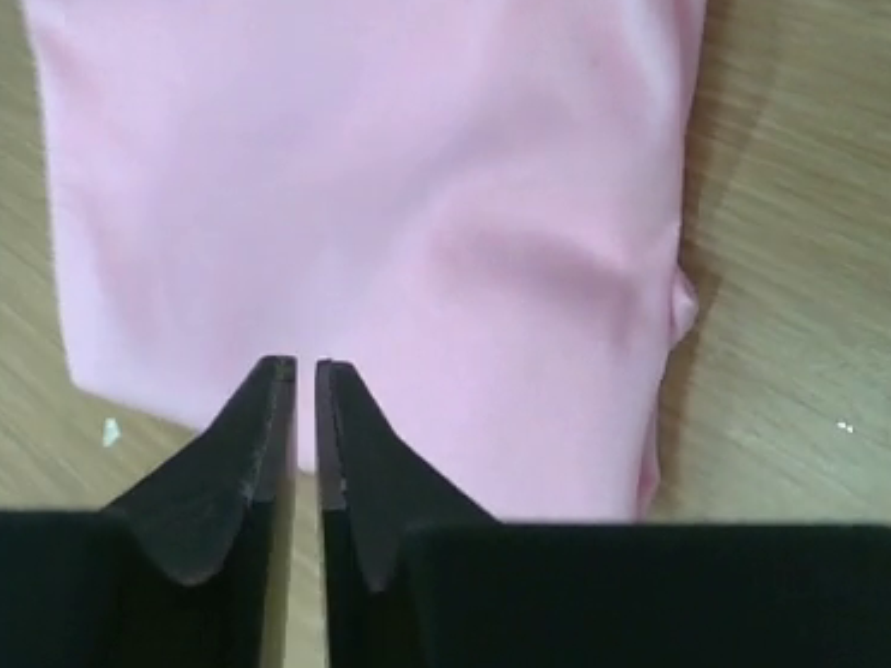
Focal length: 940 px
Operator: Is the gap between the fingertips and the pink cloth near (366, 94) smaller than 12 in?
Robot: Yes.
